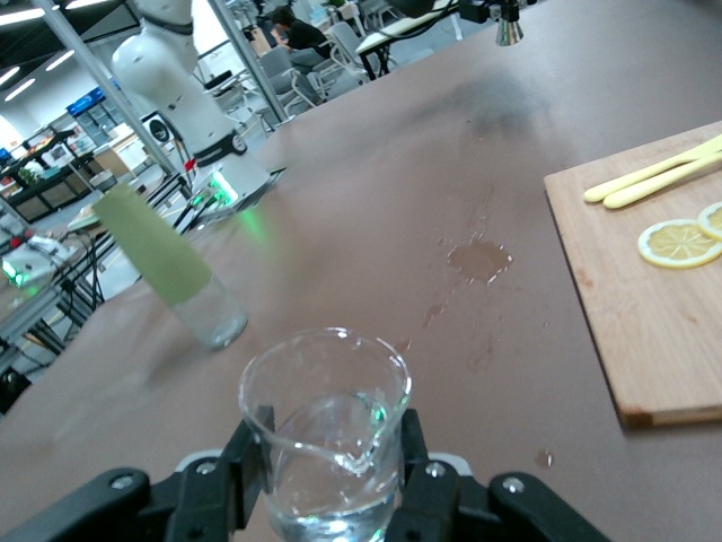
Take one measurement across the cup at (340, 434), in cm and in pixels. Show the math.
Real size ≈ 4.6 cm
Edges: (256, 434), (399, 434)
Size in pixels = 399 − 256 = 143 px
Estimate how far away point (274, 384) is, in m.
0.17
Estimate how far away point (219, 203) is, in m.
1.06
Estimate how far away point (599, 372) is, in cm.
31.6
